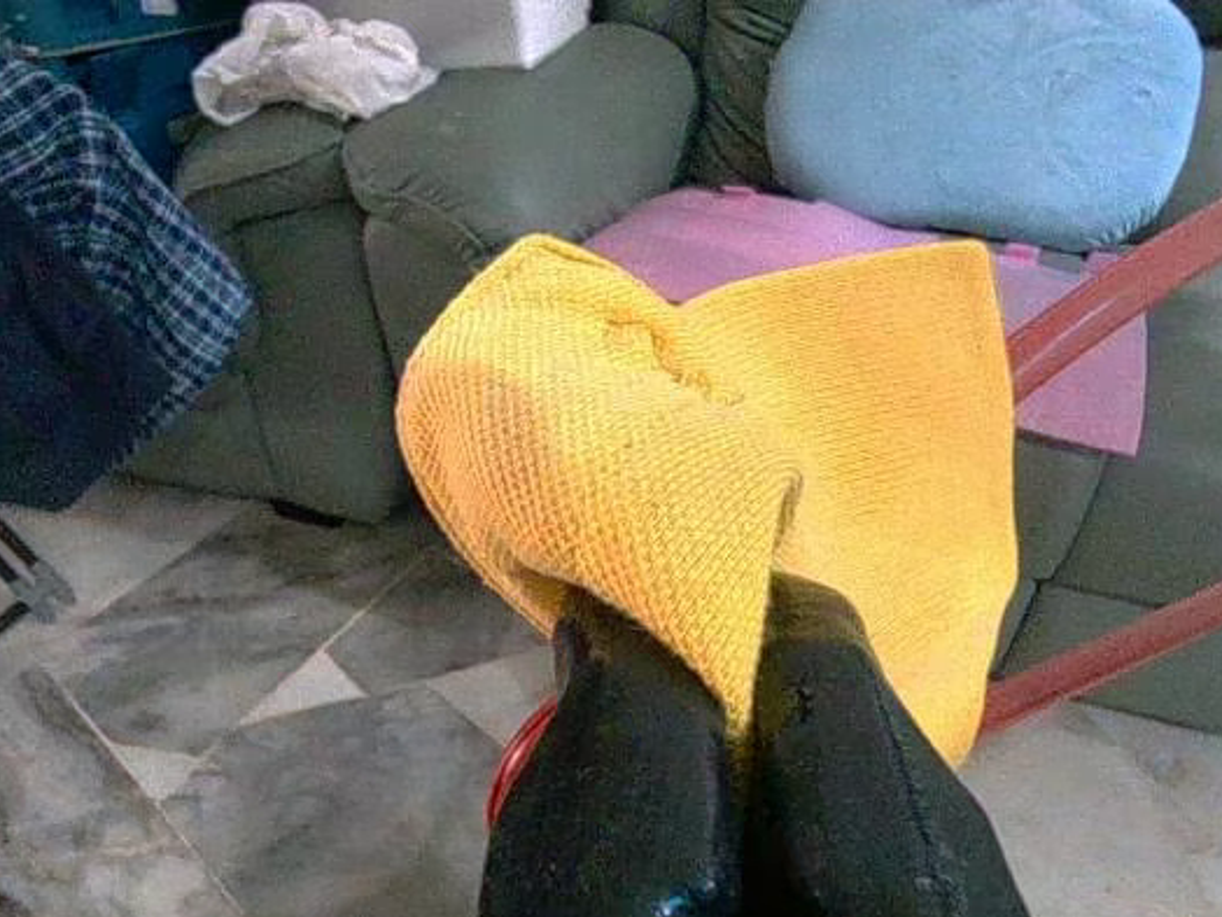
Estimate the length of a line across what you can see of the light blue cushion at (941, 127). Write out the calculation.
Actual size ≈ 46.5 cm
Opposite edges: (766, 127), (1195, 127)
Size in the image = 1195 − 766 = 429 px
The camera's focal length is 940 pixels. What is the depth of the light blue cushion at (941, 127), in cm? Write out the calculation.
Distance = focal length × actual size ÷ size in the image = 940 × 46.5 ÷ 429 = 101.9 cm
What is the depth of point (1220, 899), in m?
0.947
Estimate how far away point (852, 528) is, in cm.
13.1
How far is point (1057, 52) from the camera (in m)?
0.996
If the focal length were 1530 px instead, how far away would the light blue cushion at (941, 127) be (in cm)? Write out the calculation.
Distance = focal length × actual size ÷ size in the image = 1530 × 46.5 ÷ 429 = 165.8 cm
